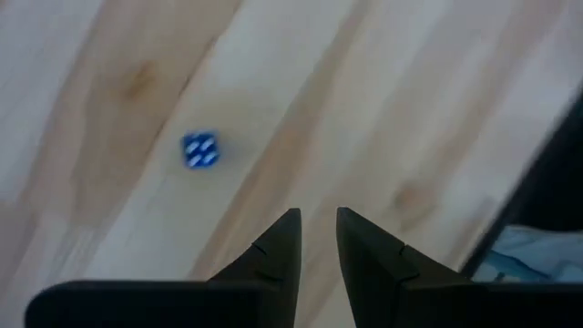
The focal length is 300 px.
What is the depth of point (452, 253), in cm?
23.4
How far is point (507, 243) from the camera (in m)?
0.237
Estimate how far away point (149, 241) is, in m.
0.149
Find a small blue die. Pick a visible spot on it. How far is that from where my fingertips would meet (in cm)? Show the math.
Where the fingertips would meet: at (321, 218), depth ≈ 11.0 cm
Small blue die: at (200, 150), depth ≈ 13.7 cm
Ahead = object depth − fingertip depth = 13.7 − 11.0 = 2.7 cm
Right of the fingertips ≈ -5.3 cm
Down from the fingertips ≈ -2.6 cm
Total distance = √(ahead² + right² + down²) = √(2.7² + (-5.3)² + (-2.6)²) = 6.5 cm
